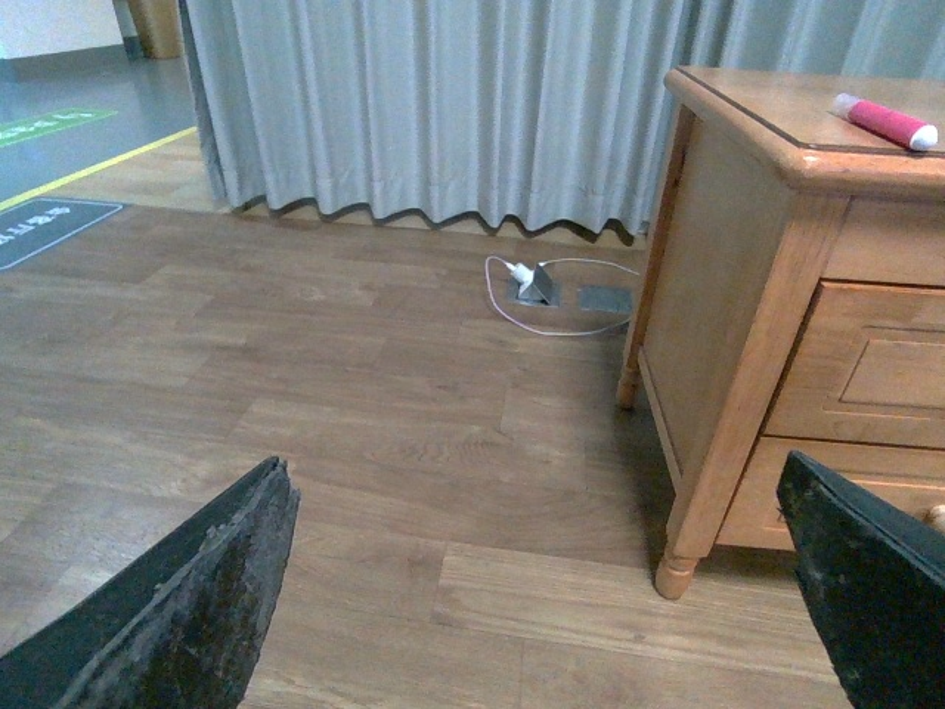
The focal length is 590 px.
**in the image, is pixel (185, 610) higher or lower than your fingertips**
Pixel (185, 610) is lower in the image.

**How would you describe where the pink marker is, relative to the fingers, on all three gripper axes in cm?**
The end effector reaches the pink marker with its fingertips after moving 27.3cm to the right, 0.7cm up and 32.3cm forward.

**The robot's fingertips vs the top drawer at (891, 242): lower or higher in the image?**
The robot's fingertips are lower in the image.

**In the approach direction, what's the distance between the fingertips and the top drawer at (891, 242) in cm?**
Projected onto the approach axis, the distance from the fingertips to the top drawer at (891, 242) comes to 32.3cm.

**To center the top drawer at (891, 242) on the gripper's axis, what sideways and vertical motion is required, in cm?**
The sideways and vertical offset from the gripper's axis to the top drawer at (891, 242) is 28.9cm to the right and 6.7cm down.

